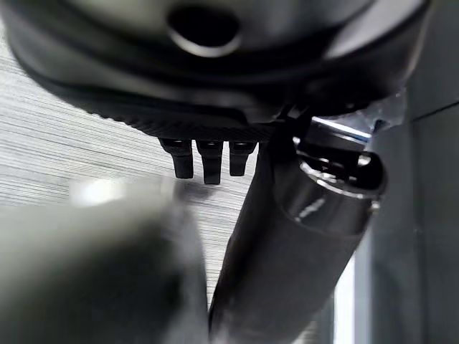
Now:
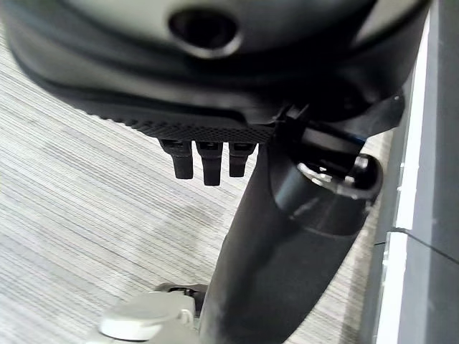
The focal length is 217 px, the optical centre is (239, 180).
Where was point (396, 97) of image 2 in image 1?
on the gripper
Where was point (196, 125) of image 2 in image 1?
on the gripper
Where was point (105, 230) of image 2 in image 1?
[77, 135]
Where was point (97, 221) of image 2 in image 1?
[64, 129]
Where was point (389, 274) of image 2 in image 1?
hidden
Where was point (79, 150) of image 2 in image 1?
[8, 60]
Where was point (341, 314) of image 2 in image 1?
hidden
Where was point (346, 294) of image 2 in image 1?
hidden
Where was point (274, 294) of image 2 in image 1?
on the gripper
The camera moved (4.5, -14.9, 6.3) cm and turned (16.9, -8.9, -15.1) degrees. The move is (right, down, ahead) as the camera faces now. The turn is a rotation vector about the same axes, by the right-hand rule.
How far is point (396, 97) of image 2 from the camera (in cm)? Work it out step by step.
Same point in image 1: it moves with the camera, so can't triangulate
Depth ≈ 5.2 cm
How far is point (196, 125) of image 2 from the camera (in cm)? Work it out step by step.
Same point in image 1: it moves with the camera, so can't triangulate
Depth ≈ 7.0 cm
